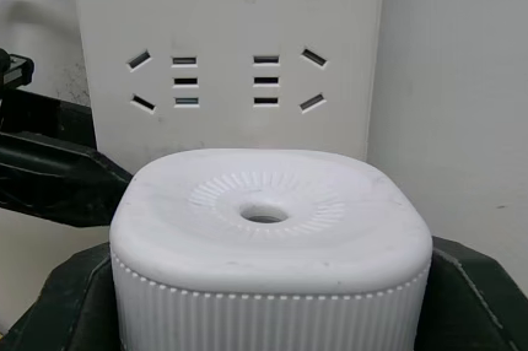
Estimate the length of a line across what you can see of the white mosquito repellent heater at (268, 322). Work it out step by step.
Actual size ≈ 4.9 cm
Edges: (119, 322), (418, 322)
Apparent size = 418 - 119 = 299 px
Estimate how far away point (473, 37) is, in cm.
14.5
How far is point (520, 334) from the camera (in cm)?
6.4
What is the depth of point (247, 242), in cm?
7.6
